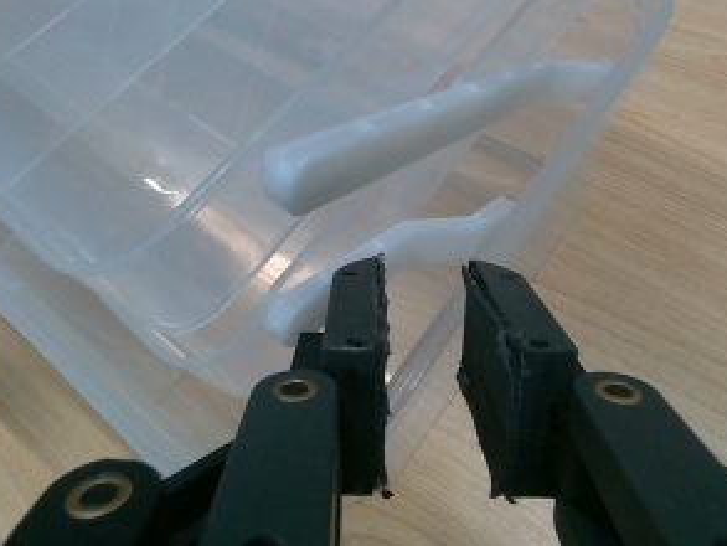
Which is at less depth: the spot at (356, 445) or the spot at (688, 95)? spot at (356, 445)
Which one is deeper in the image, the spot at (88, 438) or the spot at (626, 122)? spot at (626, 122)
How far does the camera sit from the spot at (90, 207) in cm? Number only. 25.7
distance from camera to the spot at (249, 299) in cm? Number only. 23.2
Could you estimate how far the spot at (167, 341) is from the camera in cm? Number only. 22.7
